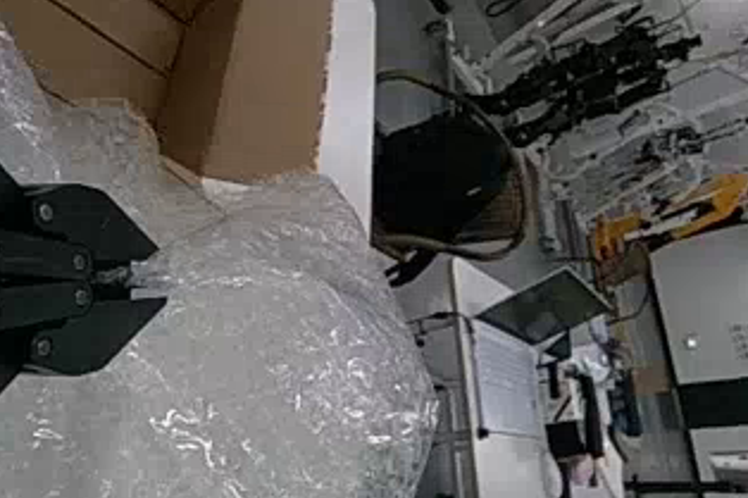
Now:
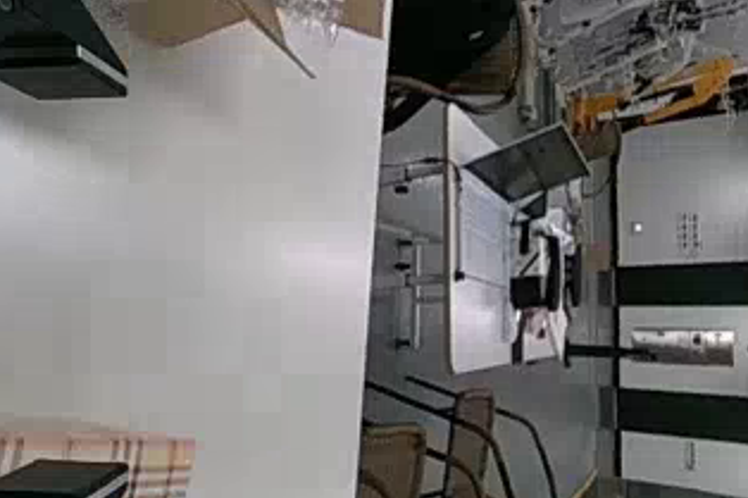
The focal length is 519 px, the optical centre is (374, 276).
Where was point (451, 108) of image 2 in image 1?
[456, 262]
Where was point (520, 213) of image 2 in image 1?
[545, 354]
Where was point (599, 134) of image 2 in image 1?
[627, 256]
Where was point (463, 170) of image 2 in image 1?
[475, 321]
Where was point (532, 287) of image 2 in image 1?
[570, 433]
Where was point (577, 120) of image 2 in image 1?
[603, 245]
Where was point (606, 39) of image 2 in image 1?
[617, 166]
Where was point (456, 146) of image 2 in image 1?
[465, 298]
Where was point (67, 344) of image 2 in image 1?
out of view
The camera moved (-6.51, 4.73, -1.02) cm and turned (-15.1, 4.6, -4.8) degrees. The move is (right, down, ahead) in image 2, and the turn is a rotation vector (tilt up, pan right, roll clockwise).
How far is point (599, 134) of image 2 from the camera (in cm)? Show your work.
Match in image 1: (627, 256)
Lens distortion: small
Without the rotation = (627, 256) rotated by (15.1, -4.6, 4.8) degrees = (593, 138)
Parallax in x = 593 − 599 = -6 px, too small to triangulate
Depth by eye ≈ 410.5 cm
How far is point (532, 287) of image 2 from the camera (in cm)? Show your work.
Match in image 1: (570, 433)
Lens distortion: small
Without the rotation = (570, 433) rotated by (15.1, -4.6, 4.8) degrees = (509, 303)
Parallax in x = 509 − 532 = -23 px
Pixels from centre = 509 − 374 = 135 px
Depth = (focal length × move right − pixels from centre × move ahead) ÷ parallax = (519 × (-6.51) − 135 × (-1.02)) ÷ (-23) = (-3378.69 − (-137.7)) ÷ (-23) = -3240.99 ÷ (-23) = 140.9 cm
